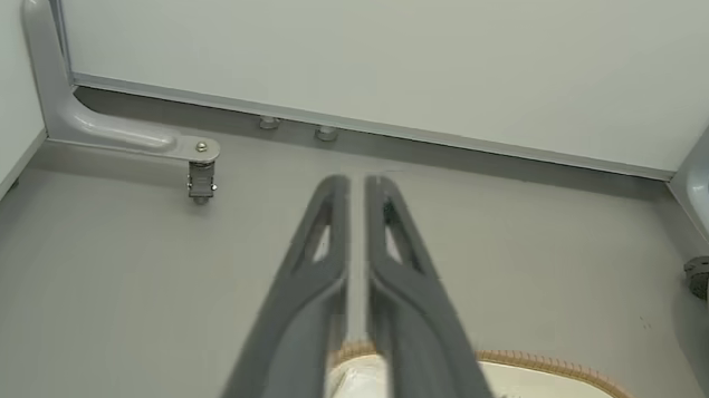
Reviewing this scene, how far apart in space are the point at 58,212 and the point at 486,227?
0.600 meters

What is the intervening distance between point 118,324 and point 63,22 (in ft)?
1.426

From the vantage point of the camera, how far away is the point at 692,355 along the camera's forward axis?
695 millimetres

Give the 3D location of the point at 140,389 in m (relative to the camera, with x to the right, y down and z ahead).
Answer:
(-0.215, 0.193, 0.533)

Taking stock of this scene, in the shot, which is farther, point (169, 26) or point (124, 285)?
point (169, 26)

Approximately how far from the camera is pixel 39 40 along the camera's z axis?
1.958ft

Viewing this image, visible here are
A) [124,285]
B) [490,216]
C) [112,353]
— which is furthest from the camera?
[490,216]

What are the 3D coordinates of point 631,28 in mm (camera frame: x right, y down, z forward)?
(370, -228, 718)

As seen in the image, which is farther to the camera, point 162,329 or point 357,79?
point 357,79

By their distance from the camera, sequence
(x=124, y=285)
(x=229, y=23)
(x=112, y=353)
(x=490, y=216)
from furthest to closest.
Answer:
(x=490, y=216) → (x=229, y=23) → (x=124, y=285) → (x=112, y=353)

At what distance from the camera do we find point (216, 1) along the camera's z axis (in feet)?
2.321

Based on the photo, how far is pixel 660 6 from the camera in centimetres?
69.9

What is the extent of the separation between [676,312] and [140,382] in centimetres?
69.9

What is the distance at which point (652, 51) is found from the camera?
0.738 metres

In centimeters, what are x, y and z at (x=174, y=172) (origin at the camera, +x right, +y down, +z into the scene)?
(-25.9, -3.9, 77.7)

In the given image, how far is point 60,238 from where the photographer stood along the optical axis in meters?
0.658

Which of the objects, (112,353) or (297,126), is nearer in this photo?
(112,353)

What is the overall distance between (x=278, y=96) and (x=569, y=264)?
1.619 feet

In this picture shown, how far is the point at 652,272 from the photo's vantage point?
2.638ft

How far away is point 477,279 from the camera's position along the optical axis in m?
0.732

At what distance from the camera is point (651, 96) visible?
0.782 meters

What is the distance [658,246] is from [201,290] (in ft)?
2.282

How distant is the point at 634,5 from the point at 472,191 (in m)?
0.345
